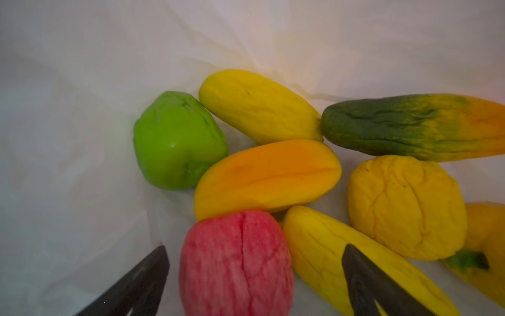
<question>Find the distance between the pink-red fruit and the camera. In millimeters, please.</question>
<answer>90</answer>
<question>Which way, and how far, should the hand shift sideways to be centered on the pink-red fruit? In millimeters, please. Positive means right.</question>
<answer>-8</answer>
